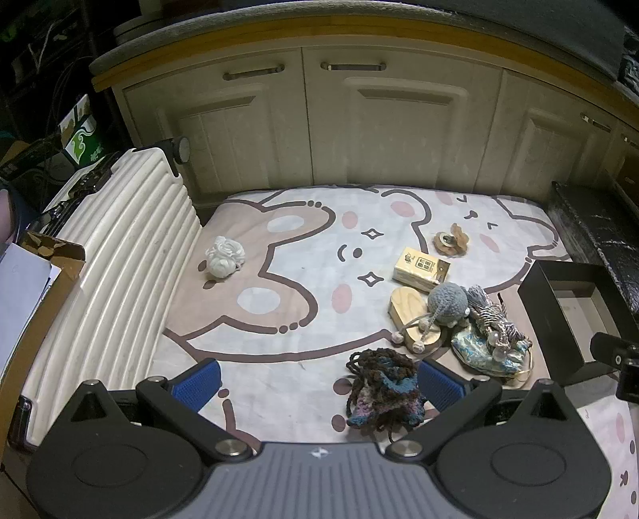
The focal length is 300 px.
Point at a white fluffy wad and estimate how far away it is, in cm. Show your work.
Position in the image: (225, 258)
Endpoints: (212, 275), (236, 241)
Size in the image = √((236 - 212)² + (275 - 241)²) = 42 px
True size ≈ 6.4 cm
Depth = focal length · true size / size in the image = 300 · 6.4 / 42 = 45.7 cm
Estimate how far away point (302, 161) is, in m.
0.545
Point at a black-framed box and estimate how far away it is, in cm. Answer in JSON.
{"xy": [571, 302], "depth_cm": 37.7}
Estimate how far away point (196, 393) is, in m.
0.109
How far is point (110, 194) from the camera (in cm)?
31.3
